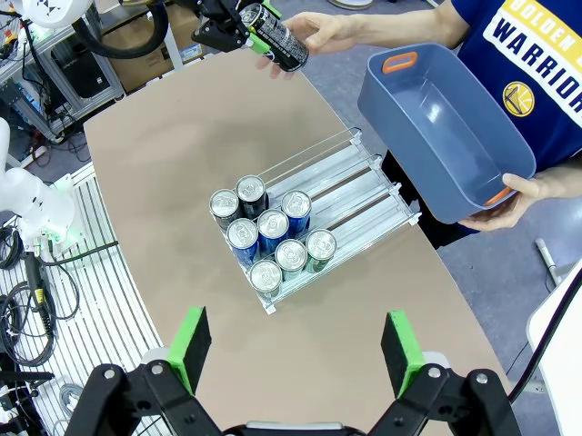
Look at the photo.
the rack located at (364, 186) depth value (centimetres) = 70.8
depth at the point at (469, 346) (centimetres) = 60.7
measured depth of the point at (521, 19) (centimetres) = 34.8
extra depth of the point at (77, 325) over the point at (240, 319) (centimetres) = 9.9
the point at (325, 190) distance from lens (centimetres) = 70.3
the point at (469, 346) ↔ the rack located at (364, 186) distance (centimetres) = 43.1
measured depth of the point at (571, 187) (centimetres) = 40.9
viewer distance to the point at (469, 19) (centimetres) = 45.3
